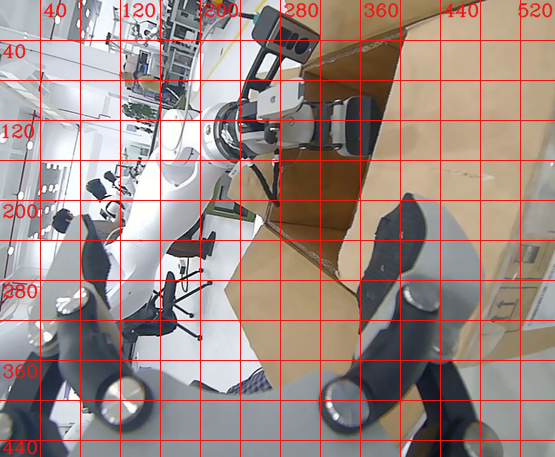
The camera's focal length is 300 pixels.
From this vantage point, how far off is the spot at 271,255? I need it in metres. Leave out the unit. 0.42
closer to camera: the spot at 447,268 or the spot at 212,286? spot at 447,268
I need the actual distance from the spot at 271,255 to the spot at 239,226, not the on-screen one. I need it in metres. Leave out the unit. 2.41
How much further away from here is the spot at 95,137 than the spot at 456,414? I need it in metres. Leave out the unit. 5.37
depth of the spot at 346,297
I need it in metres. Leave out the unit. 0.28
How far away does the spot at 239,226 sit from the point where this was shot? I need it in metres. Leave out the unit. 2.80
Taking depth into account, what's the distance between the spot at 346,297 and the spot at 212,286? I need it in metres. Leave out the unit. 2.99
